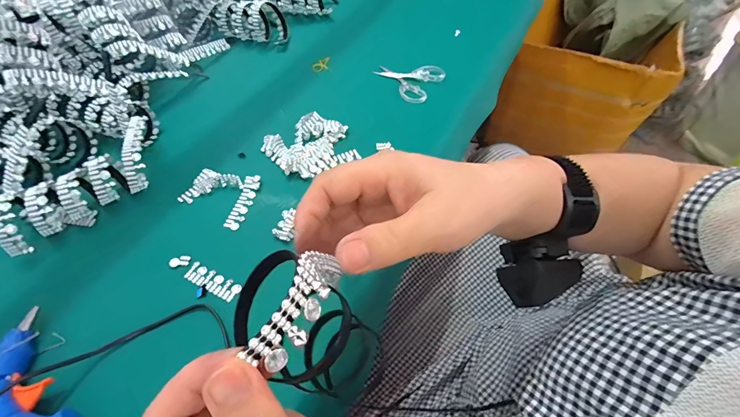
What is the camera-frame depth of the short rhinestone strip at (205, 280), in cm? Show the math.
Edges: (170, 259), (237, 295)
Physical size parallel to the image plane: about 8.2 cm
Size in pixels = sqrt((237 - 170)^2 + (295 - 259)^2) = 76 px
Focal length: about 340 px
Depth = focal length * physical size / size in pixels = 340 * 8.2 / 76 = 36.7 cm
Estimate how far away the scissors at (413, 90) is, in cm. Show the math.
Edges: (374, 73), (444, 71)
Physical size parallel to the image plane: about 11.7 cm
Size in pixels = sqrt((444 - 374)^2 + (73 - 71)^2) = 70 px
Depth = focal length * physical size / size in pixels = 340 * 11.7 / 70 = 56.8 cm
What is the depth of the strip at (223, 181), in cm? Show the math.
Edges: (197, 175), (251, 206)
Physical size parallel to the image plane: about 7.8 cm
Size in pixels = sqrt((251 - 197)^2 + (206 - 175)^2) = 62 px
Depth = focal length * physical size / size in pixels = 340 * 7.8 / 62 = 42.8 cm
